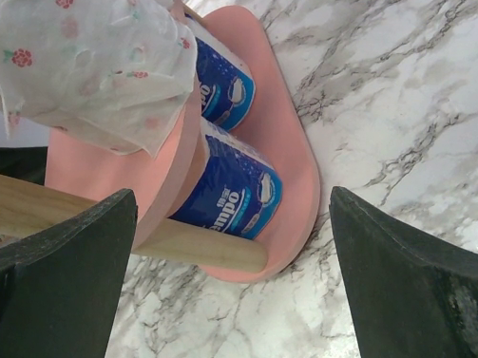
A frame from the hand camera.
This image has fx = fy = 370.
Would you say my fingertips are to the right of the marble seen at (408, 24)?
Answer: no
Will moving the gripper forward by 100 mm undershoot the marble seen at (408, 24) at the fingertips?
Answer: yes
